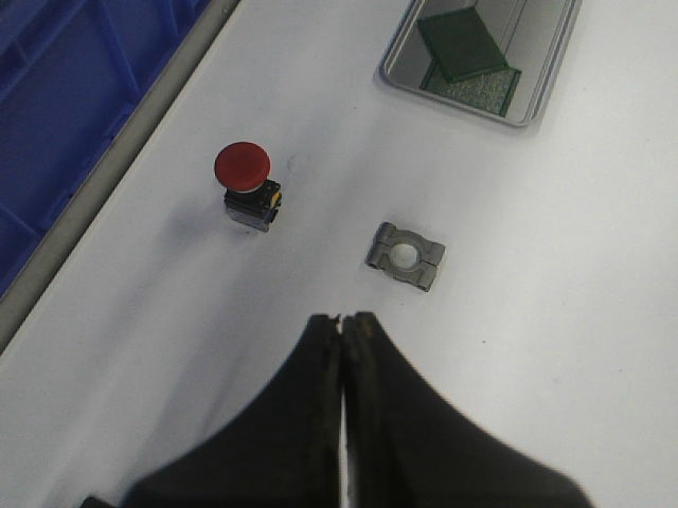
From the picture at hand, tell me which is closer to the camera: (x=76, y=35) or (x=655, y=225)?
(x=76, y=35)

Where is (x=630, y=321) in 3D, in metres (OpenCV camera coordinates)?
(0.217, 0.068, 0.391)

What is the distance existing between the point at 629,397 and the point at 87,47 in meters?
0.442

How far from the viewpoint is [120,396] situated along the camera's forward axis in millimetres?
369

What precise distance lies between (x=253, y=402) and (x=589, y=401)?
14.04 inches

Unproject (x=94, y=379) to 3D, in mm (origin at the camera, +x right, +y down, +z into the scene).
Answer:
(-175, 106, 373)

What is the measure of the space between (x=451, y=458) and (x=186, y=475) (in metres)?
0.031

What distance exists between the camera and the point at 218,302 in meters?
0.396

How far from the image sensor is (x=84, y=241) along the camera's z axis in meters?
0.414

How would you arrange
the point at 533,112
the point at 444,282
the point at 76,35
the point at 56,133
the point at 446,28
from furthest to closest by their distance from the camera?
1. the point at 446,28
2. the point at 533,112
3. the point at 444,282
4. the point at 56,133
5. the point at 76,35

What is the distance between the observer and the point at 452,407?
0.078 metres

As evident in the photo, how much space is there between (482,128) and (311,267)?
19.6 cm

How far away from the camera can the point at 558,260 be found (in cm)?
41.0

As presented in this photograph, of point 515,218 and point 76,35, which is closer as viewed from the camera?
point 76,35

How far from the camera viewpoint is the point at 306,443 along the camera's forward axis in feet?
0.216

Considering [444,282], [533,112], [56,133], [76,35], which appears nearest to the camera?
[76,35]

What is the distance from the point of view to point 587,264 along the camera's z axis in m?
0.409

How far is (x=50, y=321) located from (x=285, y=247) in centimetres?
18.2

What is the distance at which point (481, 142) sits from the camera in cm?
45.3

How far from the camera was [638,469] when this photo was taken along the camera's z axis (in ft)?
1.151

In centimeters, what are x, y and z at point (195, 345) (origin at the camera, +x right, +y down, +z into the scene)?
(-10.6, 8.4, 38.3)

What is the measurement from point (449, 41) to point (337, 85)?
116 millimetres

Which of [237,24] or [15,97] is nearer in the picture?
[15,97]
